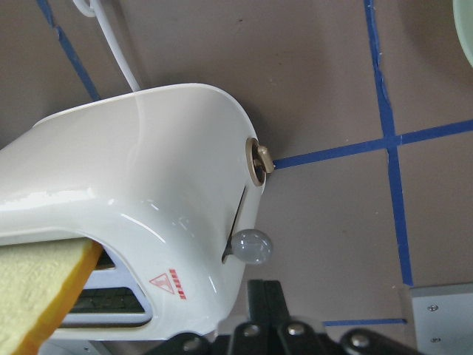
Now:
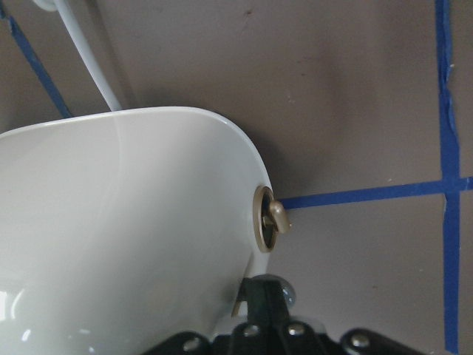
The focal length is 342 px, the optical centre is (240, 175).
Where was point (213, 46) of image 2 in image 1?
[215, 45]
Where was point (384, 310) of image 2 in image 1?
[352, 252]
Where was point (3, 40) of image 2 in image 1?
[50, 44]
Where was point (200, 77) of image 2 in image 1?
[205, 68]
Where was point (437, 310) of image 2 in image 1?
[392, 247]
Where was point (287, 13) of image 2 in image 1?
[267, 20]
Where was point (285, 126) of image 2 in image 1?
[269, 102]
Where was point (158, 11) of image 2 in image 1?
[175, 20]
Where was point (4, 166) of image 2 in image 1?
[68, 132]
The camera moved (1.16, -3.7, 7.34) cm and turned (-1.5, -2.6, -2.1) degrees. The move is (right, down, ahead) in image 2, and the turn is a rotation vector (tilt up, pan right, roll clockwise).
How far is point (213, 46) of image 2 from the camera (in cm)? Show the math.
Match in image 1: (215, 45)
Lens distortion: small
Corrected for the turn = (215, 45) rotated by (1.5, 2.6, 2.1) degrees = (235, 34)
Parallax in x = 235 - 213 = 22 px
Pixels from centre = 235 - 240 = -5 px
Depth = (focal length * move right - pixels from centre * move ahead) / parallax = (342 * 1.16 - (-5) * 7.34) / 22 = (396.72 - (-36.7)) / 22 = 433.42 / 22 = 19.7 cm
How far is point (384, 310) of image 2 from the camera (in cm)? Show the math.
Match in image 1: (352, 252)
Lens distortion: small
Corrected for the turn = (352, 252) rotated by (1.5, 2.6, 2.1) degrees = (366, 248)
Parallax in y = 248 - 310 = -62 px
Pixels from centre = 248 - 175 = 73 px
Depth = (focal length * move down - pixels from centre * move ahead) / parallax = (342 * (-3.7) - 73 * 7.34) / (-62) = (-1265.4 - 535.82) / (-62) = -1801.22 / (-62) = 29.1 cm
